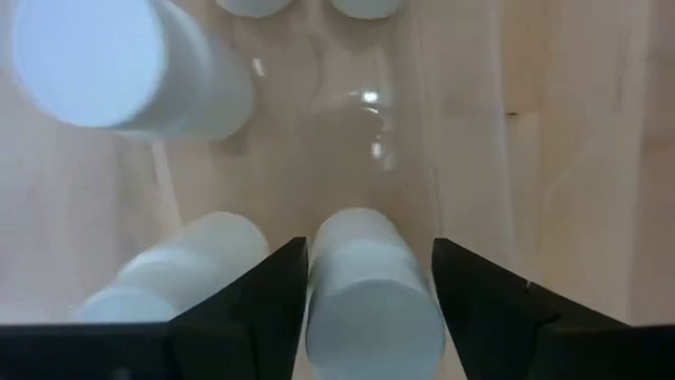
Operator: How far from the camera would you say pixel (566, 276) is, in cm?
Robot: Maybe 16.7 cm.
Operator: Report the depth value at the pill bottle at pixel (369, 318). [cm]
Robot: That's 9.2 cm.
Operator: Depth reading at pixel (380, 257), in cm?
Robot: Maybe 10.2 cm.
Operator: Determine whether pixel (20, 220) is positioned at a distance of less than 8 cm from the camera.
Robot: No.
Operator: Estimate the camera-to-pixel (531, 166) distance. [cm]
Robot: 15.9 cm, roughly.
